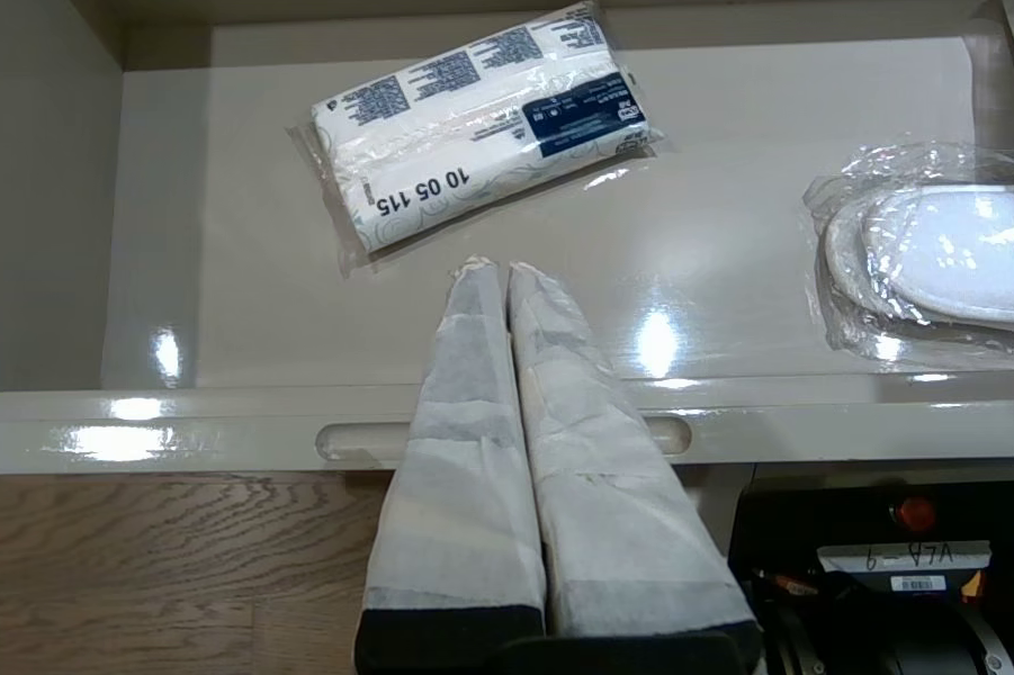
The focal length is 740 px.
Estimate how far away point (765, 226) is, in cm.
45.9
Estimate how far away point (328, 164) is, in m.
0.478
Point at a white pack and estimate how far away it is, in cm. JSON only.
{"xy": [481, 124], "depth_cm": 43.7}
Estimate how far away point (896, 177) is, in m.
0.457
